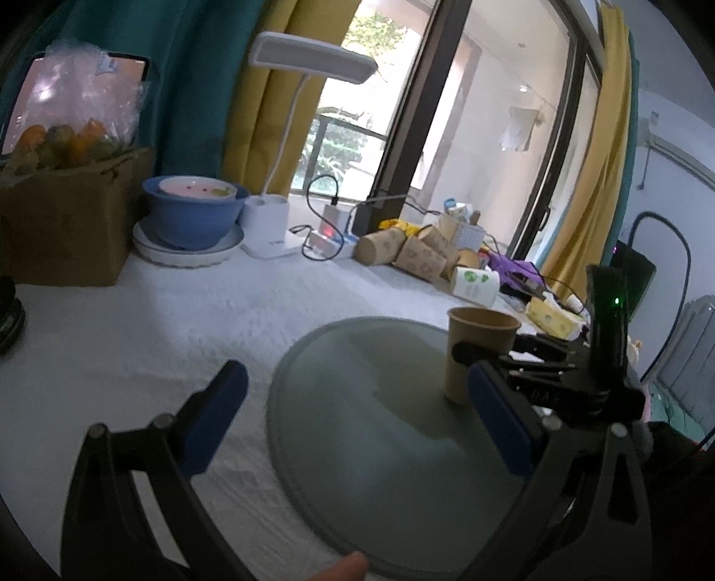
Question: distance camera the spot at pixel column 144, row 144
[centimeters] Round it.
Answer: 30

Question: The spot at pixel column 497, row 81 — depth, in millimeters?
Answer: 1486

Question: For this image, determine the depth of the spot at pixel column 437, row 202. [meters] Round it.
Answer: 2.35

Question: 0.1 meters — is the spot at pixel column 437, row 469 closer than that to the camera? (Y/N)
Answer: N

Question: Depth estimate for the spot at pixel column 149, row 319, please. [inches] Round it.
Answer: 8

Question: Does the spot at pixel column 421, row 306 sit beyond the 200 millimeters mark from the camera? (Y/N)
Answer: Y

